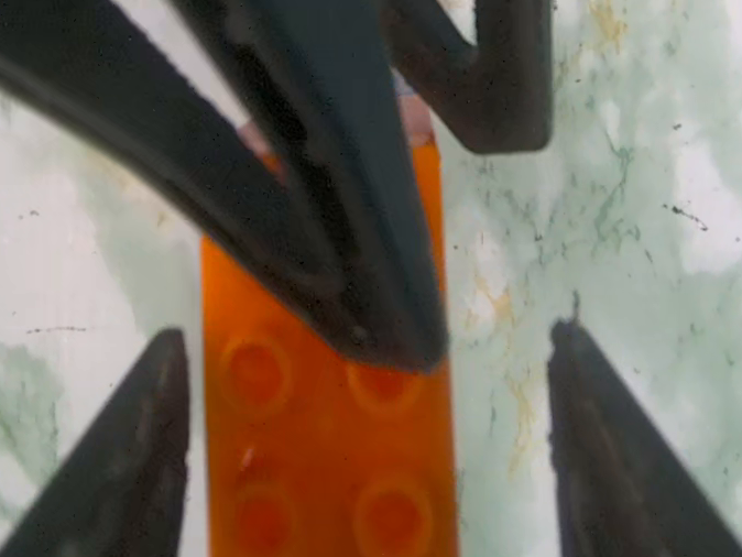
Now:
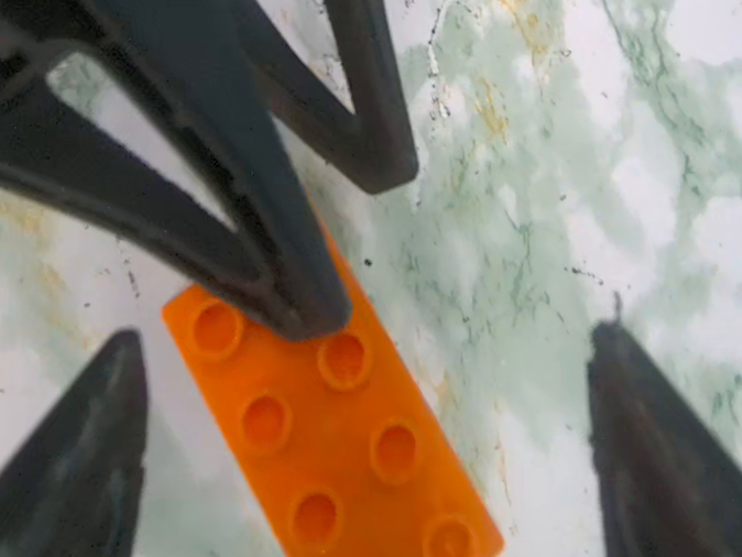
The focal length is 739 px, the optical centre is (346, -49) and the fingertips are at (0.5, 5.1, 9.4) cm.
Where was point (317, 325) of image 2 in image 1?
[394, 356]
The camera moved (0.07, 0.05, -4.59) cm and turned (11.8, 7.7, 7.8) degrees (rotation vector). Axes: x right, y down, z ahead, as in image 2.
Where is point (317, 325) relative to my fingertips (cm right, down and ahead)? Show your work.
Same point in image 1: (394, 356)
Lens distortion: small
Corrected for the turn = (394, 356) rotated by (-11.8, -7.7, -7.8) degrees = (368, 574)
Disparity in y = 574 - 325 = 249 px
Pixels from centre = 574 - (-49) = 623 px
Depth = (focal length * move down - pixels from centre * move ahead) / disparity = (739 * 0.05 - 623 * (-4.59)) / 249 = (36.95 - (-2859.57)) / 249 = 2896.52 / 249 = 11.6 cm
Right of the camera ~ -0.5 cm
Down from the camera ~ 5.5 cm
From the fingertips = (right, down, depth) - fingertips = (-0.5, 5.5, 11.6) - (0.5, 5.1, 9.4) = (-1.0, 0.4, 2.2) cm
Between the fingers? no
